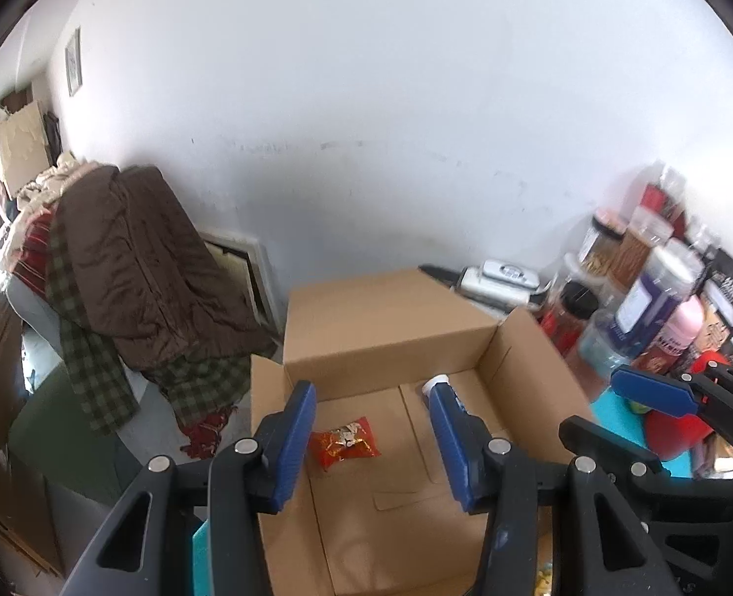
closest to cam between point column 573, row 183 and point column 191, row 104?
Point column 573, row 183 is closer.
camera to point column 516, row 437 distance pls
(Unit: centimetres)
I'd say 28.2 cm.
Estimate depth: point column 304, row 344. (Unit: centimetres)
I'd say 29.8 cm.
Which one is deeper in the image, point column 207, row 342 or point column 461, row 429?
Farther: point column 207, row 342
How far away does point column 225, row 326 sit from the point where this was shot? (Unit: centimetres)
Approximately 70.7 cm.
